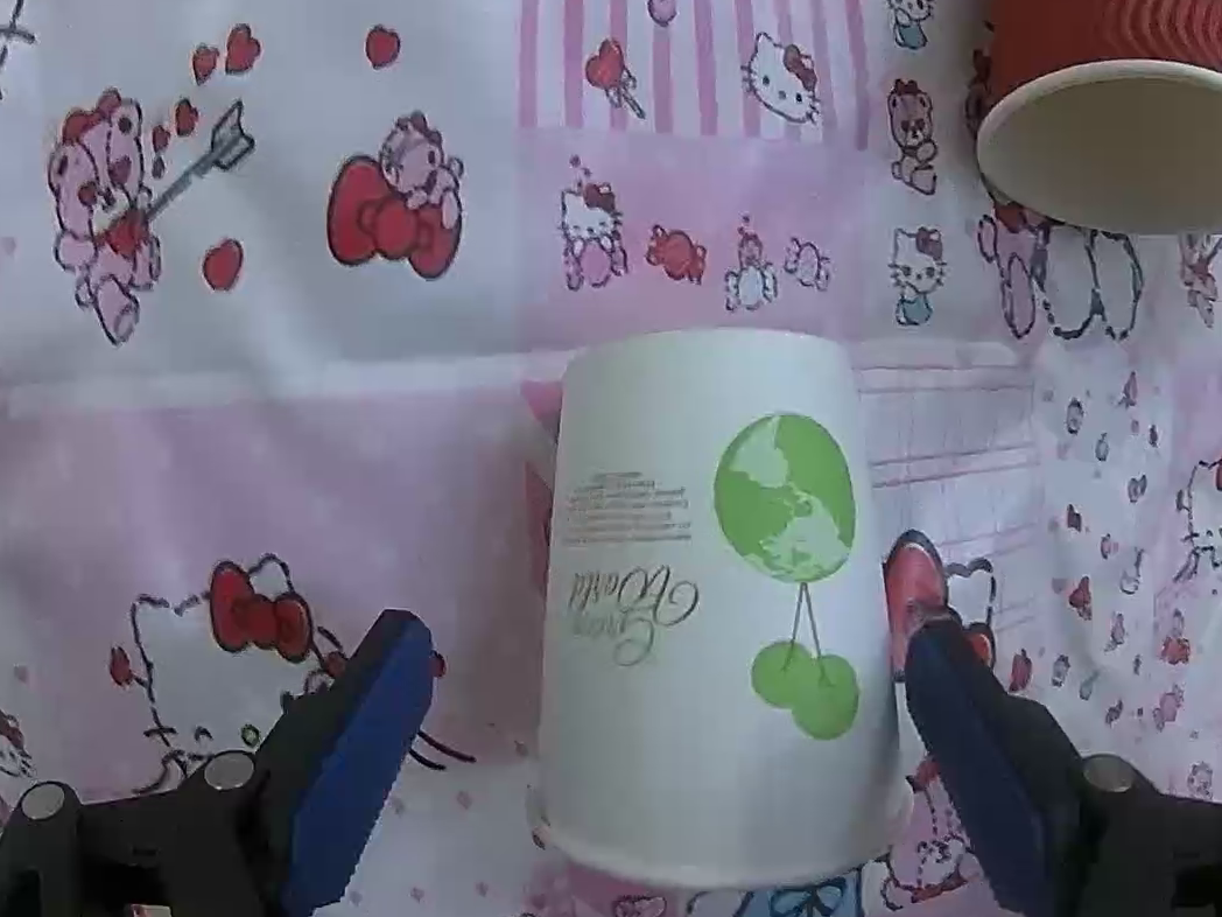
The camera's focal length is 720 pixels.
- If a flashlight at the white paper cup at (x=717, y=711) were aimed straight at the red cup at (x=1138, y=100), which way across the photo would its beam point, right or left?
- right
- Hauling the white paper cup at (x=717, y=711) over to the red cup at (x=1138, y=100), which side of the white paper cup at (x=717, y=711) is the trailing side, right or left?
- left
